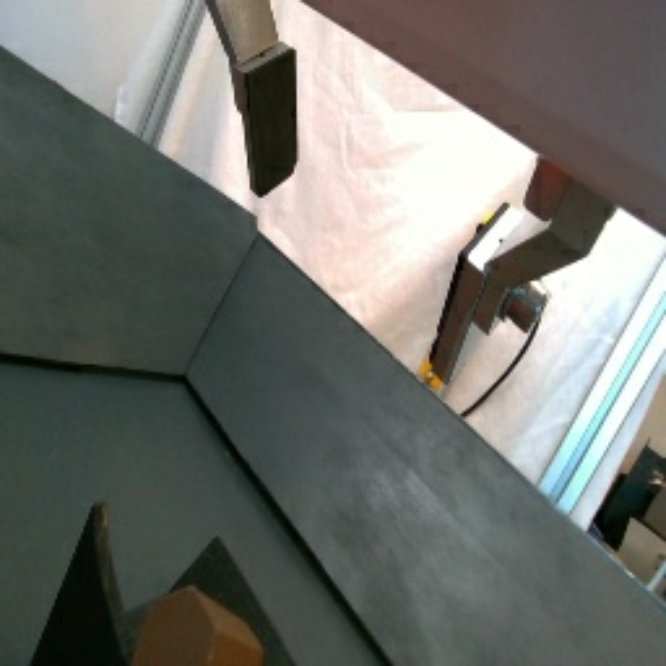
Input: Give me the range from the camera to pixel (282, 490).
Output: 16.1 inches
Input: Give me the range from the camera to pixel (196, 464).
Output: 15.4 inches
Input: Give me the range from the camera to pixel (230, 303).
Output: 21.6 inches
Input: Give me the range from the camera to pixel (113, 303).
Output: 16.3 inches
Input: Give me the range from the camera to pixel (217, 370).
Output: 19.2 inches
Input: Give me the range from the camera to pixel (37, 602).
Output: 8.6 inches
